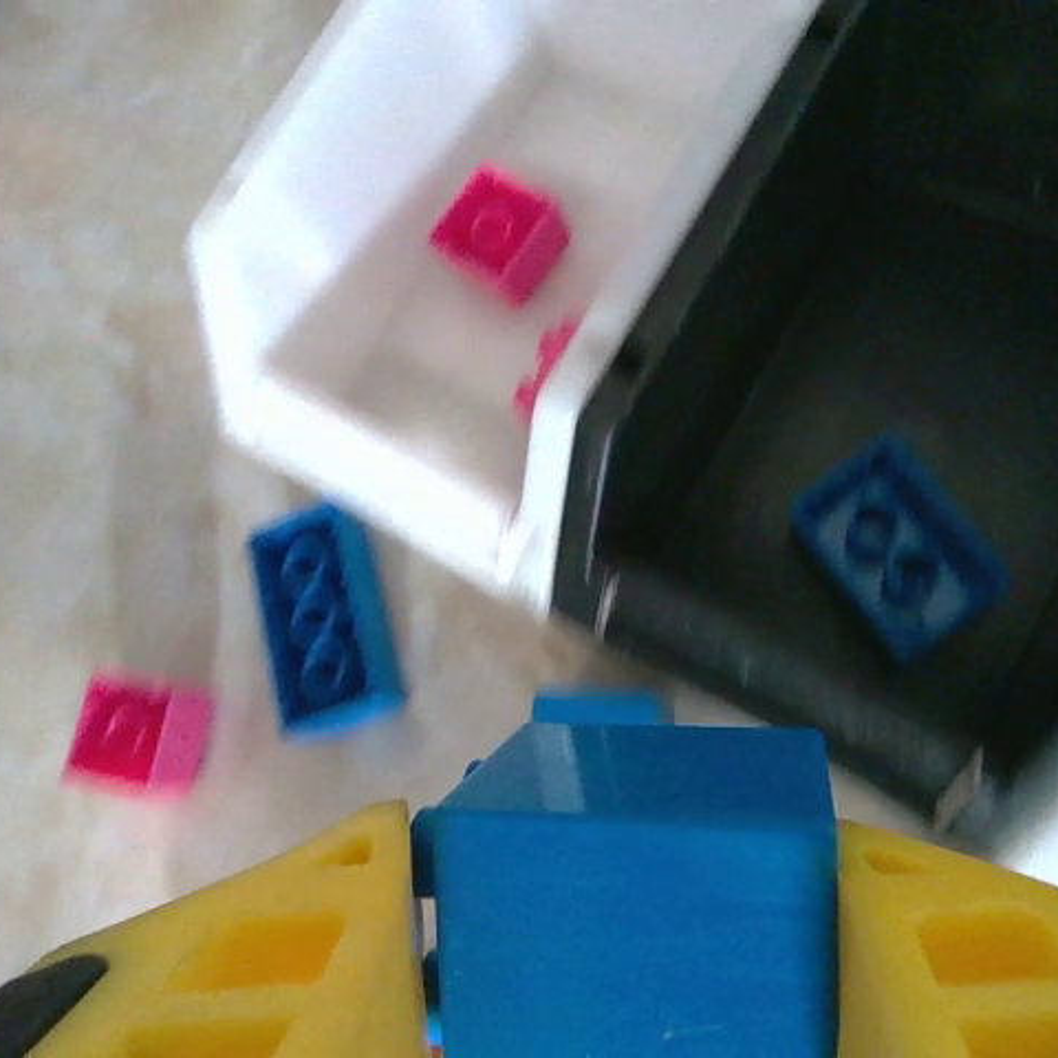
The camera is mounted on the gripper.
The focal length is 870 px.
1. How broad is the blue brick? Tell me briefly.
From the image, the width of the blue brick is estimated at 3.4 centimeters.
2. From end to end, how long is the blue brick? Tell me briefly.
End to end, the blue brick spans about 5.0 centimeters.
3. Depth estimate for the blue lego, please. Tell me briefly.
In this image, the depth of the blue lego is roughly 8.1 centimeters.
